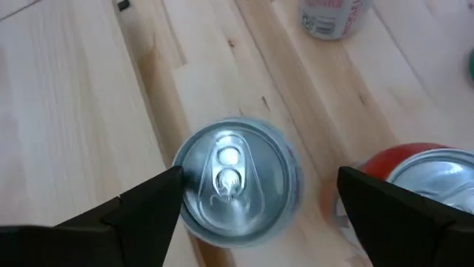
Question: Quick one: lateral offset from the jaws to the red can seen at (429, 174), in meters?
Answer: Right 0.065 m

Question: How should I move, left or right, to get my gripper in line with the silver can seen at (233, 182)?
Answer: Left

